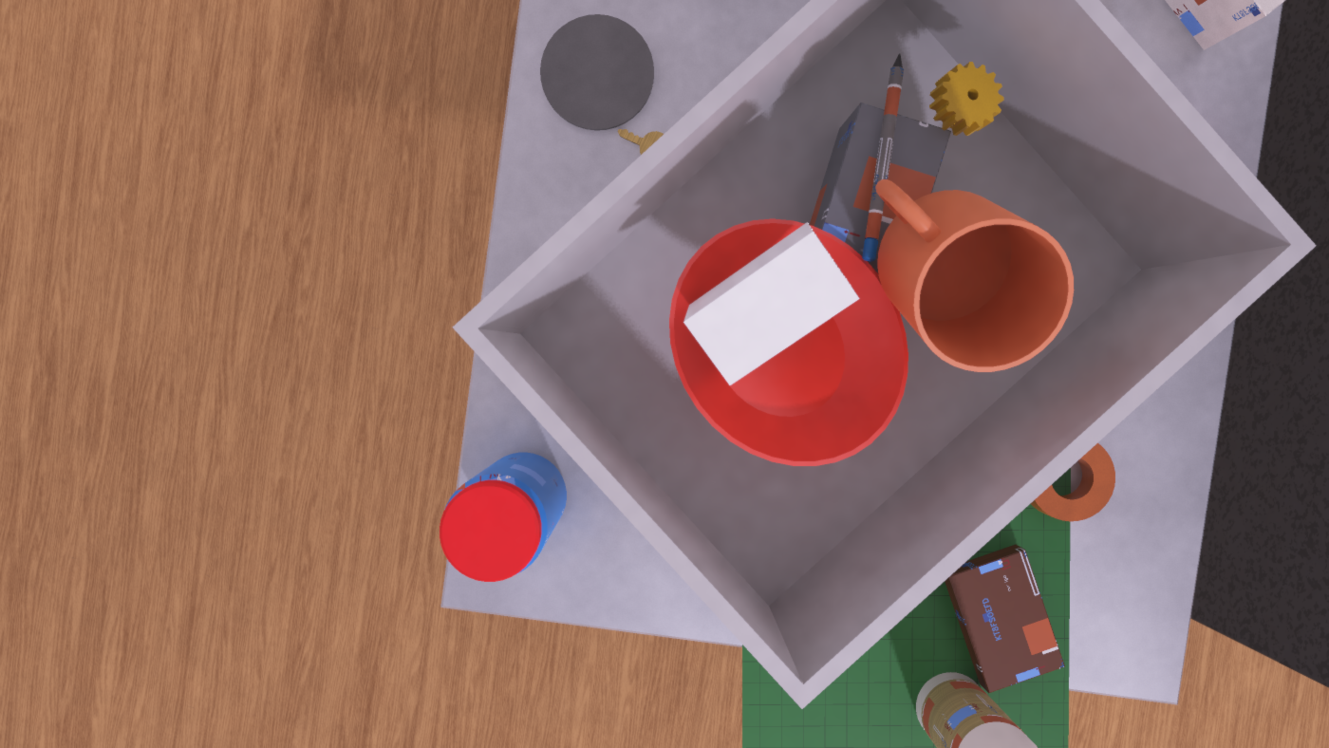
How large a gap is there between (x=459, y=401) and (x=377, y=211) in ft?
0.959

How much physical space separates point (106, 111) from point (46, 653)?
774 mm

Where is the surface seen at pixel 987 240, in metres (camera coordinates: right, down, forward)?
(0.207, -0.086, 0.600)

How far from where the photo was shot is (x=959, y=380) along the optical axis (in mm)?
707

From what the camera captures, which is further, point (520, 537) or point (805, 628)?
point (805, 628)

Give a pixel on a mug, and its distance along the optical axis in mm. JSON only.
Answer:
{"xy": [974, 279], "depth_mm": 609}

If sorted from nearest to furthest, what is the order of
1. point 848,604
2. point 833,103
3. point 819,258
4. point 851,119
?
point 819,258
point 848,604
point 851,119
point 833,103

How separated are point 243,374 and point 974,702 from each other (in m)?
1.080

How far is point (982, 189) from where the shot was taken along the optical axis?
0.704 m

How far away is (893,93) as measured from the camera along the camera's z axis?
0.622 m

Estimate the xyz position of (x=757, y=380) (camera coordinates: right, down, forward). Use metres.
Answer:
(0.059, 0.004, 0.596)

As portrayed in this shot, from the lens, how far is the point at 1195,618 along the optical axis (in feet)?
3.555

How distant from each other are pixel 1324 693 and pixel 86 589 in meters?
1.783

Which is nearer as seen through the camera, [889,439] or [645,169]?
[645,169]

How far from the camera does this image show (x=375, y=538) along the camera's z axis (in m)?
1.333

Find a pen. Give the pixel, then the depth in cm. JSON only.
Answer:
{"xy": [883, 159], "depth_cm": 61.9}

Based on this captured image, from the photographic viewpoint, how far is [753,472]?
708 mm

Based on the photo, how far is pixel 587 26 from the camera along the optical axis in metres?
0.697

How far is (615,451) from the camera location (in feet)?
2.107
